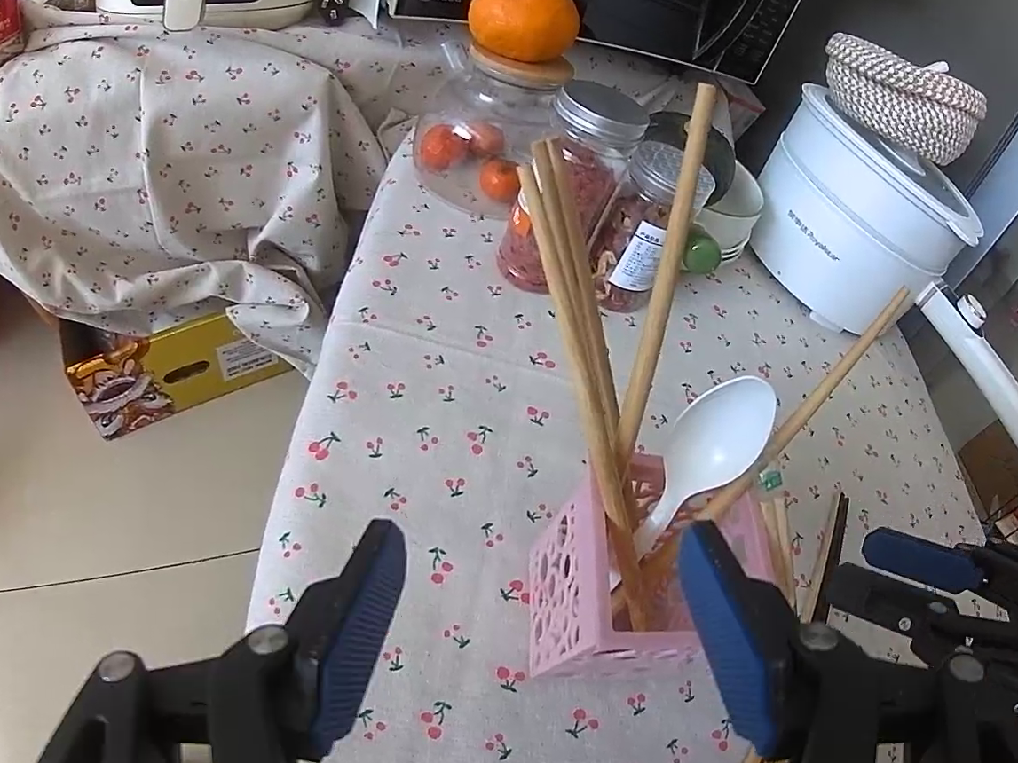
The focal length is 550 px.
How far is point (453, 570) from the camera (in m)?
0.259
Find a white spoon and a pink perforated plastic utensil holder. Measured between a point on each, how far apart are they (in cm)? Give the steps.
White spoon: pixel (720, 434), depth ≈ 19.9 cm
Pink perforated plastic utensil holder: pixel (576, 639), depth ≈ 18.1 cm
Difference across the image ≈ 9.1 cm
Depth difference = 19.9 - 18.1 = 1.8 cm
Distance = √(difference across the image² + depth difference²) = √(9.1² + 1.8²) = 9.3 cm
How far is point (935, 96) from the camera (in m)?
0.328
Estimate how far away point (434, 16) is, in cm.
38.0
